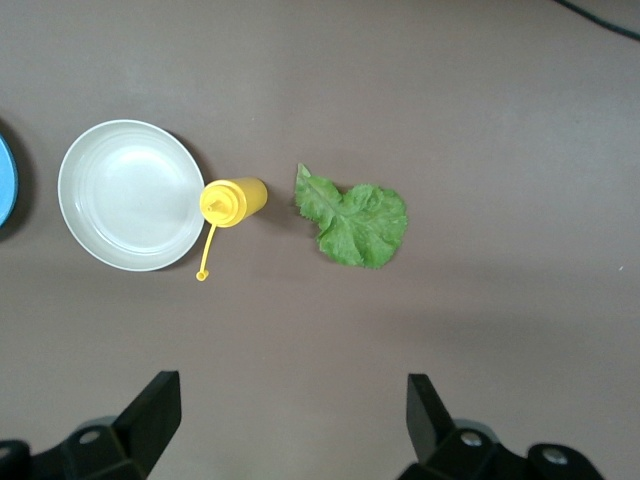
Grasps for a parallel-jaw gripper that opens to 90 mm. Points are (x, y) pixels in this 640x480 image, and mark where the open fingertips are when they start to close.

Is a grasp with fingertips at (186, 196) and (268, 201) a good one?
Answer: Yes

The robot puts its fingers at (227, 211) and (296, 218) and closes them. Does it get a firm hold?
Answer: No

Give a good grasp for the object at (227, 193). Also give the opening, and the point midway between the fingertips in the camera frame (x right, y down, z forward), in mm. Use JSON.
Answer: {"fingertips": [[195, 207], [258, 210]], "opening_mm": 65, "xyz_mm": [-98, -34, 397]}

